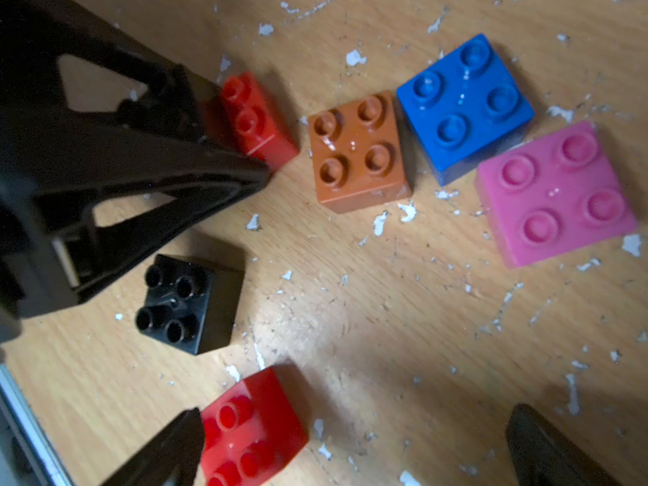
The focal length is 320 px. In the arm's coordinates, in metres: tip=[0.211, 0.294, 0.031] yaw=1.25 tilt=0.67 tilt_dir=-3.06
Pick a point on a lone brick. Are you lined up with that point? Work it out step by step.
Lone brick: at (190, 305)
Going straight down, the gripper lands at: (368, 398)
Gap right in the picture ≈ -0.067 m
Gap up in the picture ≈ 0.030 m
Picture right, in the arm's axes = (cos(yaw), sin(yaw)) = (cos(1.25), sin(1.25)) = (0.315, 0.949)
Picture up, in the arm's axes = (-sin(yaw), cos(yaw)) = (-0.949, 0.315)
Move = gap right × picture right + gap up × picture up = -0.067 × (0.315, 0.949) + 0.030 × (-0.949, 0.315) = (-0.050, -0.054) m
Goal = tip + move = (0.211, 0.294) + (-0.050, -0.054) = (0.161, 0.240) m
Distance to move = √((-0.050)² + (-0.054)²) = 0.074 m
Lined up (within 0.02 m)? 0.074 ≥ 0.02, so no
